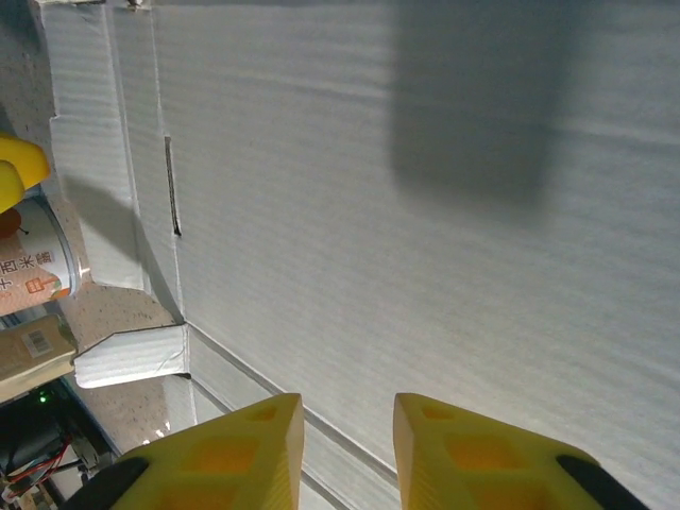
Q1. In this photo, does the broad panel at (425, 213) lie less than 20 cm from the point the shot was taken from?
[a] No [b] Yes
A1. [b] Yes

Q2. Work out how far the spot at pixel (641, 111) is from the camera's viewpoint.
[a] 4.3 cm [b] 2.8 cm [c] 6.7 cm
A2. [c] 6.7 cm

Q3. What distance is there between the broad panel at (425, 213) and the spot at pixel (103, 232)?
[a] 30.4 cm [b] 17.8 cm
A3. [b] 17.8 cm

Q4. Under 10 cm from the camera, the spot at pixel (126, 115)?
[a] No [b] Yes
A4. [a] No

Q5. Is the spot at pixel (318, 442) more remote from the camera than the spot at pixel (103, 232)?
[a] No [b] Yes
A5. [a] No

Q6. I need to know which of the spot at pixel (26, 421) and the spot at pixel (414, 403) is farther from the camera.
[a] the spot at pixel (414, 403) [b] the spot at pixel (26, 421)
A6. [b] the spot at pixel (26, 421)

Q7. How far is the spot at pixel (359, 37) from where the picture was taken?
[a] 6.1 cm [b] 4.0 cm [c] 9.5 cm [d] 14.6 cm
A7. [c] 9.5 cm

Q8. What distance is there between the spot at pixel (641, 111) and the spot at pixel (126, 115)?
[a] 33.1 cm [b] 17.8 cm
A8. [b] 17.8 cm

